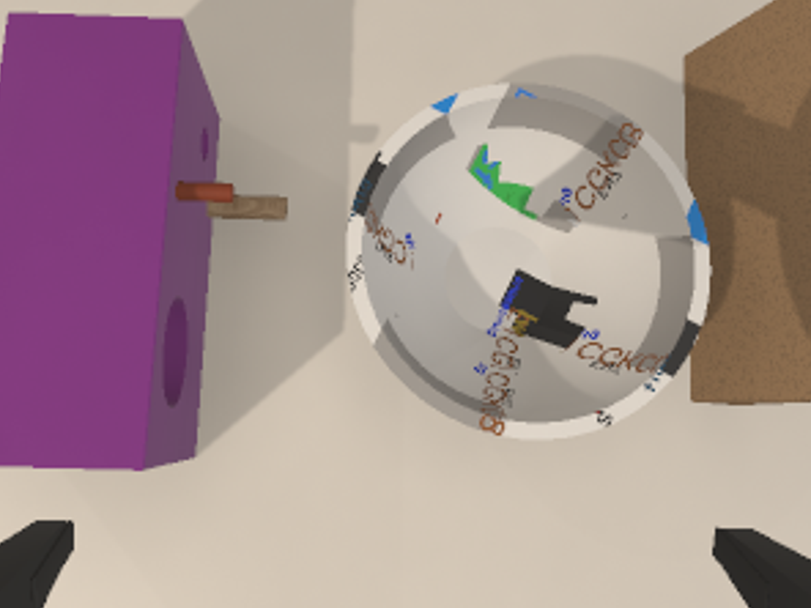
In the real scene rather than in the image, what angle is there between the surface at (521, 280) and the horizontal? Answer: 0°
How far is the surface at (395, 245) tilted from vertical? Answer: 38°
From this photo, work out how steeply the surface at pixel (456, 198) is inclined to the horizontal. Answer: 46°
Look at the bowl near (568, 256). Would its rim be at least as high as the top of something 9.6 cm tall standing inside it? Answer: no
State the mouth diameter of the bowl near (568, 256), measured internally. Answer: 10.2 cm
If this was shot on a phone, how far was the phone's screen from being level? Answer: 11°
